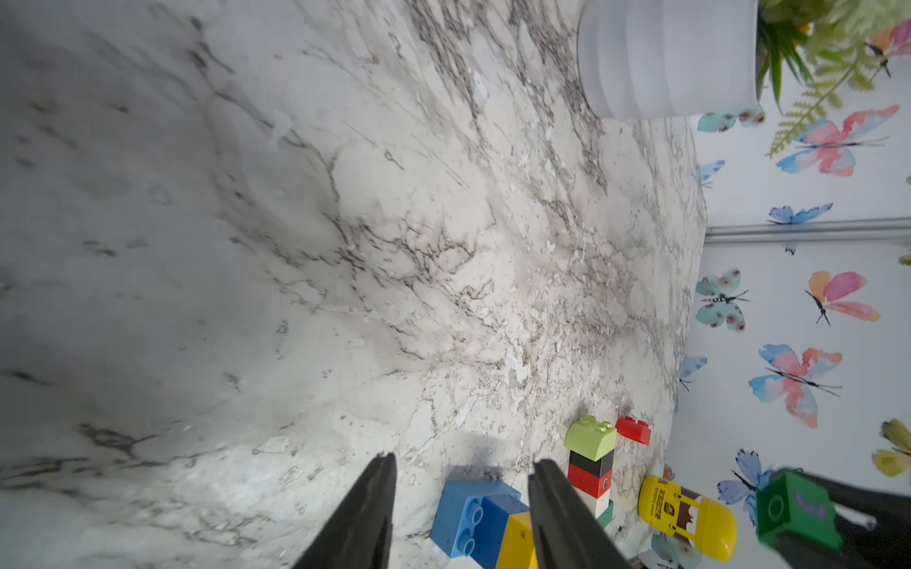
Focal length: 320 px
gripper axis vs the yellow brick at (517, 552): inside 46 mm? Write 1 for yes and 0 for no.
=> 0
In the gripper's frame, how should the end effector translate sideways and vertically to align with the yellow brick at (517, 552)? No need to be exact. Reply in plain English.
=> It's 32 mm right and 110 mm down in the gripper's frame.
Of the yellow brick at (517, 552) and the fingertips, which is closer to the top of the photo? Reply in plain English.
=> The fingertips are nearer the top of the photo than the yellow brick at (517, 552).
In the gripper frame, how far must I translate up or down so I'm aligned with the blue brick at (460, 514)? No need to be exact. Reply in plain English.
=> Looks like 105 mm down.
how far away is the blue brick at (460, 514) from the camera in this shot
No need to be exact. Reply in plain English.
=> That's 186 mm.
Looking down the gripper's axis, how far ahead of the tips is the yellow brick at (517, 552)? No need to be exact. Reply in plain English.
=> Around 33 mm to go.
